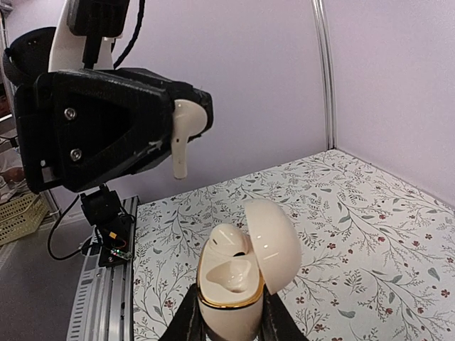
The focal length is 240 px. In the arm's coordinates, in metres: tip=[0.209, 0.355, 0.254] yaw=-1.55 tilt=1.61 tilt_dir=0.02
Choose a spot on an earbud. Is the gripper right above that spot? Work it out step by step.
Earbud: at (228, 241)
Where the gripper would land: (231, 293)
Error right in the image ≈ 0.003 m
Error up in the image ≈ 0.005 m
Image right, in the arm's axes = (cos(yaw), sin(yaw)) = (cos(-1.55), sin(-1.55)) = (0.021, -1.000)
Image up, in the arm's axes = (-sin(yaw), cos(yaw)) = (1.000, 0.021)
Move = error right × image right + error up × image up = 0.003 × (0.021, -1.000) + 0.005 × (1.000, 0.021) = (0.005, -0.003) m
Goal = tip + move = (0.209, 0.355) + (0.005, -0.003) = (0.214, 0.352) m
Length of the move = √(0.005² + (-0.003)²) = 0.006 m
Lined up (within 0.02 m)? 0.006 < 0.02, so yes
